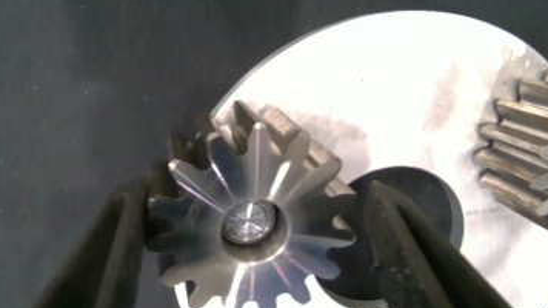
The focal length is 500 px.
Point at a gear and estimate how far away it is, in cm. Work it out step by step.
Location: (254, 233)
Opposite edges: (152, 215), (332, 222)
Apparent span = √((332 - 152)² + (222 - 215)²) = 180 px
Physical span ≈ 4.2 cm
Depth = focal length × physical span / apparent span = 500 × 4.2 / 180 = 11.7 cm
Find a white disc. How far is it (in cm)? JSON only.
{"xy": [388, 82], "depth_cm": 14.0}
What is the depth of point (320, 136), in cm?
14.4
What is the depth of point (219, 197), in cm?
11.2
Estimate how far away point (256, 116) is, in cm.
12.6
